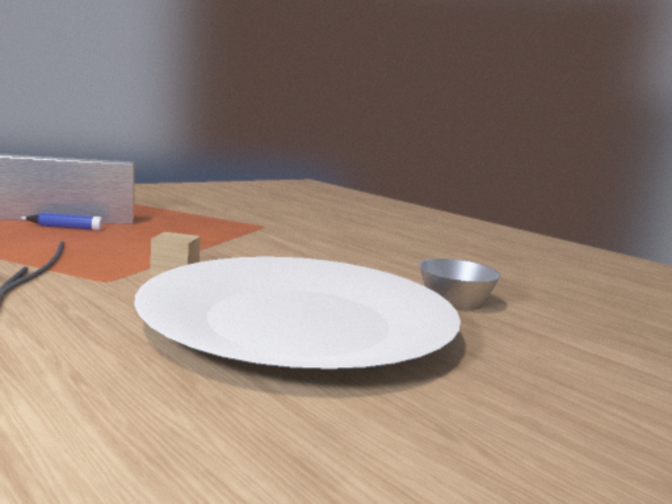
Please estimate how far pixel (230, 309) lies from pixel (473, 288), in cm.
21.6
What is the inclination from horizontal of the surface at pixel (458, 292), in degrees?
69
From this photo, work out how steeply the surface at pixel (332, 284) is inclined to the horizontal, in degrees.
18
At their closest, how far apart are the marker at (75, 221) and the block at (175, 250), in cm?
15.8
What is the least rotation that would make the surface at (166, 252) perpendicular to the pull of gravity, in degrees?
90
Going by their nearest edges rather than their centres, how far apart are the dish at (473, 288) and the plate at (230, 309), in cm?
1.1
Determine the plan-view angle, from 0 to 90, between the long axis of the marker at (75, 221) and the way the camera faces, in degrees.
86
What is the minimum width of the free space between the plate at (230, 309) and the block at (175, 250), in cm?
1.8
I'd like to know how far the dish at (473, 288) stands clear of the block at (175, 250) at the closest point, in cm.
21.7
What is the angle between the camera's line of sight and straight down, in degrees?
76
